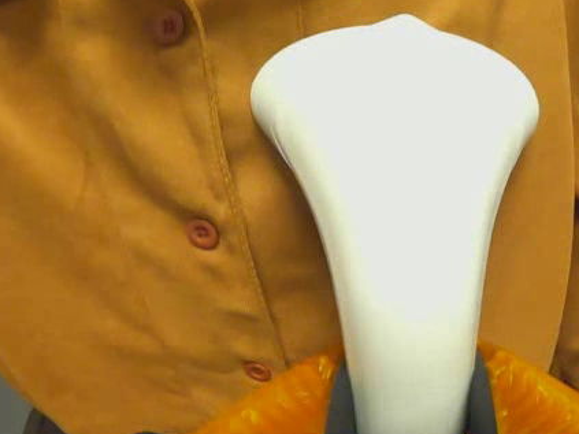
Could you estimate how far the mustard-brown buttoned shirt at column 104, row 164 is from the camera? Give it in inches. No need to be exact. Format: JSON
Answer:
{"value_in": 8}
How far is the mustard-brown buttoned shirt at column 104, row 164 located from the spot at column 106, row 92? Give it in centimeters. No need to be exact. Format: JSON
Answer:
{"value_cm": 4}
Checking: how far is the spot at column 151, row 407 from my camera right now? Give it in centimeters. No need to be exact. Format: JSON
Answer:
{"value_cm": 25}
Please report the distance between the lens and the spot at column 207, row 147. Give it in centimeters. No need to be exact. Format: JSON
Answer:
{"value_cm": 18}
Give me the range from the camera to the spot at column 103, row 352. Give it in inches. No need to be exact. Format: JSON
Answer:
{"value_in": 9}
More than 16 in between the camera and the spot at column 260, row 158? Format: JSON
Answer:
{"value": false}
